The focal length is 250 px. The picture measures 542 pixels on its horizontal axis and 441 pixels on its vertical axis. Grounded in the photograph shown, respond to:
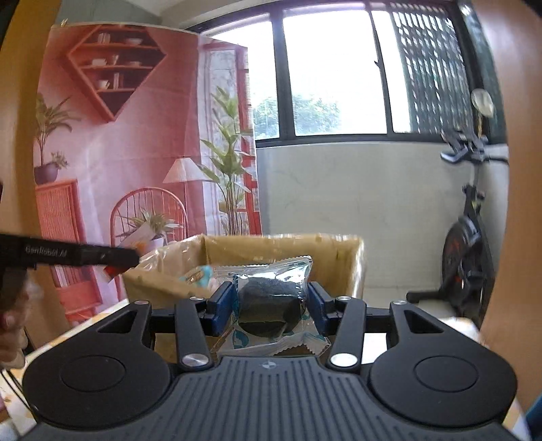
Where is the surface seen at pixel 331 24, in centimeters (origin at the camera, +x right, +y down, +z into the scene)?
(49.4, -156.2, 147.8)

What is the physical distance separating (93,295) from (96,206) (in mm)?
407

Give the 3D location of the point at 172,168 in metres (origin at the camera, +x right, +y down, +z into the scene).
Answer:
(-0.476, -0.280, 1.169)

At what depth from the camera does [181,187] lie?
3.996ft

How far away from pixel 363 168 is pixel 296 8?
1.479 meters

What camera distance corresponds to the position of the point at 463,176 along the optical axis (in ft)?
4.184

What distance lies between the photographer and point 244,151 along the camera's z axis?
4.837 ft

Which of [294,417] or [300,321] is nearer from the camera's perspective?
[294,417]

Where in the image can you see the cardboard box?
(349,268)

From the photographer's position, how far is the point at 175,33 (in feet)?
3.369

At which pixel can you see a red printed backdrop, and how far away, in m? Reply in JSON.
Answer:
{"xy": [118, 135], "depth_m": 0.952}

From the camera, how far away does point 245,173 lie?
1496 mm

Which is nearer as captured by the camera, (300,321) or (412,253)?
(300,321)

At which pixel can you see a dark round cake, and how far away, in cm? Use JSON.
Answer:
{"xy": [271, 305], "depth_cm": 12.3}

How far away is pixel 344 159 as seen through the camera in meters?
1.563

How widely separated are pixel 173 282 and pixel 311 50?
1975mm

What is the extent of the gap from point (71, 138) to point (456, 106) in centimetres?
233.8

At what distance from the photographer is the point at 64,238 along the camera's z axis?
2.685ft

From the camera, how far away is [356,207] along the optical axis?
1.594m

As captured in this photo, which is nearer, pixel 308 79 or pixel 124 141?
pixel 124 141
